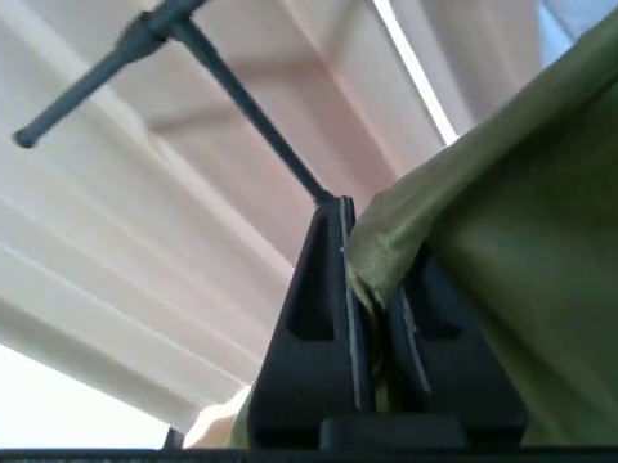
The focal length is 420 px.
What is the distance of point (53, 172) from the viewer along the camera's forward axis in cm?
80.3

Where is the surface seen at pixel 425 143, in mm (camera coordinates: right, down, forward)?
(186, -143, 682)

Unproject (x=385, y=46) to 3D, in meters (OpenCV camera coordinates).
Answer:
(0.101, -0.247, 0.563)

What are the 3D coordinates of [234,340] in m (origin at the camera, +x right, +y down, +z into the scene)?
(-0.216, 0.313, 1.228)

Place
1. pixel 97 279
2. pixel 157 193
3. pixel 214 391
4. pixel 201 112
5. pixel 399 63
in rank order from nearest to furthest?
pixel 399 63 → pixel 201 112 → pixel 157 193 → pixel 97 279 → pixel 214 391

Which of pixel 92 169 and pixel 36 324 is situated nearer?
pixel 92 169

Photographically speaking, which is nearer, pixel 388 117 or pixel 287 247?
pixel 388 117

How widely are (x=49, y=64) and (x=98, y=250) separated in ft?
1.41

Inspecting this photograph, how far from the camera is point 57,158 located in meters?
0.78

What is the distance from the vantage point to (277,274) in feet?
3.30

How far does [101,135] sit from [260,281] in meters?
0.47

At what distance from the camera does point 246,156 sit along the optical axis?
75.6cm

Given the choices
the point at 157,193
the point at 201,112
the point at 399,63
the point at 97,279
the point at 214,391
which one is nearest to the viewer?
the point at 399,63

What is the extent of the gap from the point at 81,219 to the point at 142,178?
0.19 meters

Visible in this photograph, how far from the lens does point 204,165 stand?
73.6 cm

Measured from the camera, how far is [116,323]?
118.2 centimetres

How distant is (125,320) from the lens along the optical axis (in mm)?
1169

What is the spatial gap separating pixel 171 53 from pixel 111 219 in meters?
0.40

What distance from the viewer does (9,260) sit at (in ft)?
3.28

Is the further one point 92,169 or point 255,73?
point 92,169

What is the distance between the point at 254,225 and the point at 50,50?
418mm

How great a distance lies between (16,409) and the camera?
4.100 ft

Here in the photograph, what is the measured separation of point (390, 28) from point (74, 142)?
0.57 meters
